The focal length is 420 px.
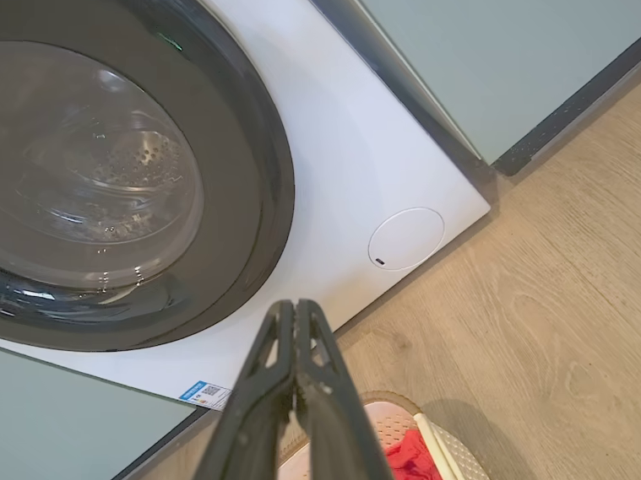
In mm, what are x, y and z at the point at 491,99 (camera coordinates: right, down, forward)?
(201, -166, 506)

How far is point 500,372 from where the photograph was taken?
51.4cm

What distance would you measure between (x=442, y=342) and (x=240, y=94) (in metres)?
0.419

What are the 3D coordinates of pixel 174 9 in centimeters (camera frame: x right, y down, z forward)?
(-11.7, -18.5, 32.5)

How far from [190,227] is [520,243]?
43.4 cm

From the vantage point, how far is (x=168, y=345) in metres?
0.620

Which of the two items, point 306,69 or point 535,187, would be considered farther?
point 535,187

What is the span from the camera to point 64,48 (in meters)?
0.349

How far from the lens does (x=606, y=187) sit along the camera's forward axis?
0.536 m

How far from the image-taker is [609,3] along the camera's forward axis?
0.467 m

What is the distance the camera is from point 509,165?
1.933ft

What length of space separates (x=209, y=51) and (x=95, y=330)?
39.7 cm

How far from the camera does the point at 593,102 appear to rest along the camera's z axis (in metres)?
0.546

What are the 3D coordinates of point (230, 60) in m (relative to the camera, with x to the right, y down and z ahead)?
(-0.078, -0.156, 0.356)

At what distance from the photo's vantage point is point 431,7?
42.5 cm

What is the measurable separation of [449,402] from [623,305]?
0.224m

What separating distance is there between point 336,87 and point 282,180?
4.42 inches

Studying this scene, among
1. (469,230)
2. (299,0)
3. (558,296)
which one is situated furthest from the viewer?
(469,230)

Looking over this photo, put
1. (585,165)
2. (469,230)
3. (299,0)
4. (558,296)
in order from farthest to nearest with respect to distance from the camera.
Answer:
1. (469,230)
2. (585,165)
3. (558,296)
4. (299,0)

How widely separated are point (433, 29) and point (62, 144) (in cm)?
41.0

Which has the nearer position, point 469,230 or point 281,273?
point 281,273

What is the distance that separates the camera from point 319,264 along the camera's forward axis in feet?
1.921

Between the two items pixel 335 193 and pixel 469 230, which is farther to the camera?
pixel 469 230
